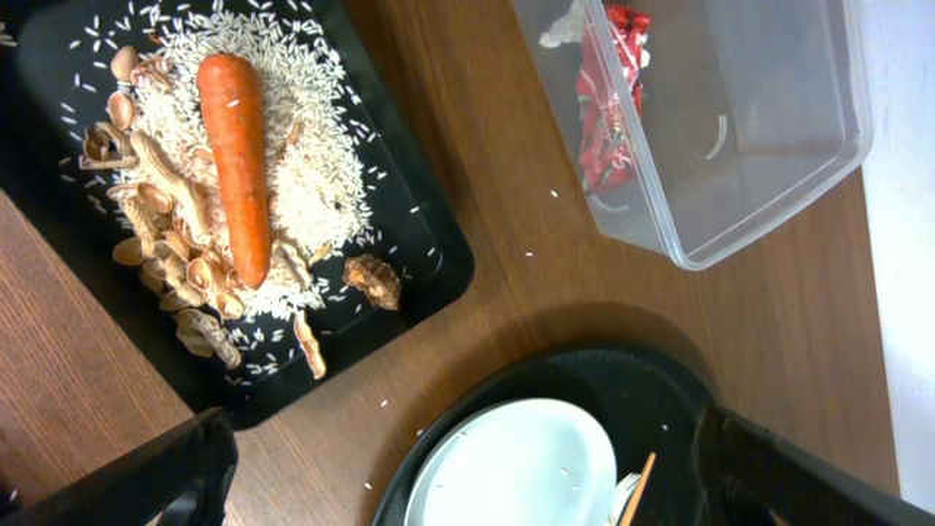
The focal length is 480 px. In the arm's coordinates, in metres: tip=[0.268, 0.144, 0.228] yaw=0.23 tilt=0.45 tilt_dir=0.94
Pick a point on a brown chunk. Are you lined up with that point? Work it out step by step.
Brown chunk: at (371, 276)
Spot straight below the gripper: (344, 258)
Gap right in the picture ≈ 0.015 m
Gap up in the picture ≈ -0.010 m
Picture right, in the arm's axes = (cos(yaw), sin(yaw)) = (cos(0.23), sin(0.23)) = (0.974, 0.228)
Picture up, in the arm's axes = (-sin(yaw), cos(yaw)) = (-0.228, 0.974)
Move = gap right · picture right + gap up · picture up = 0.015 · (0.974, 0.228) + (-0.010) · (-0.228, 0.974) = (0.017, -0.006) m
Goal = tip + move = (0.268, 0.144) + (0.017, -0.006) = (0.285, 0.138) m
Distance to move = √(0.017² + (-0.006)²) = 0.018 m
Lined up (within 0.02 m)? 0.018 < 0.02, so yes
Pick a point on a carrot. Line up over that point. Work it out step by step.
Carrot: at (228, 79)
Spot straight below the gripper: (344, 258)
Gap right in the picture ≈ -0.059 m
Gap up in the picture ≈ 0.103 m
Picture right, in the arm's axes = (cos(yaw), sin(yaw)) = (cos(0.23), sin(0.23)) = (0.974, 0.228)
Picture up, in the arm's axes = (-sin(yaw), cos(yaw)) = (-0.228, 0.974)
Move = gap right · picture right + gap up · picture up = -0.059 · (0.974, 0.228) + 0.103 · (-0.228, 0.974) = (-0.081, 0.087) m
Goal = tip + move = (0.268, 0.144) + (-0.081, 0.087) = (0.187, 0.231) m
Distance to move = √((-0.081)² + 0.087²) = 0.119 m
Lined up already (within 0.02 m)? 0.119 ≥ 0.02, so no
